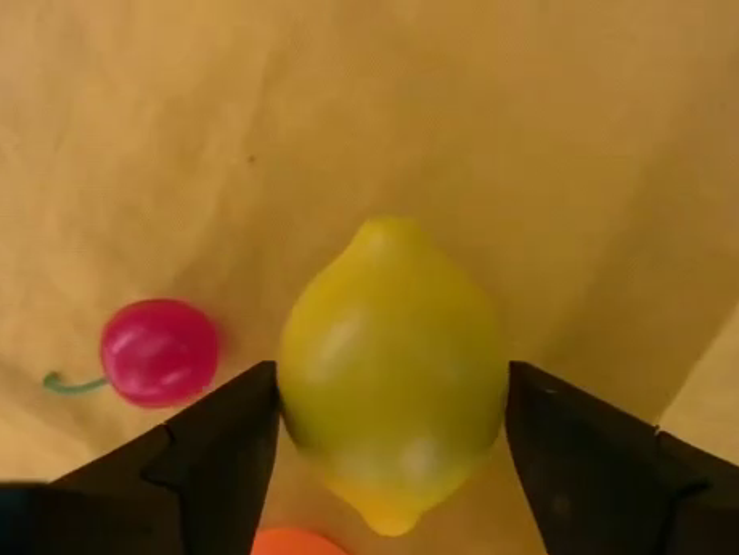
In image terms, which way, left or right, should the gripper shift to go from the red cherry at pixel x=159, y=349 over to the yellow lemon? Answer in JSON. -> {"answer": "right"}
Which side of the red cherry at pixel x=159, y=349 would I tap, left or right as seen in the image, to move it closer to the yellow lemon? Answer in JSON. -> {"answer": "left"}
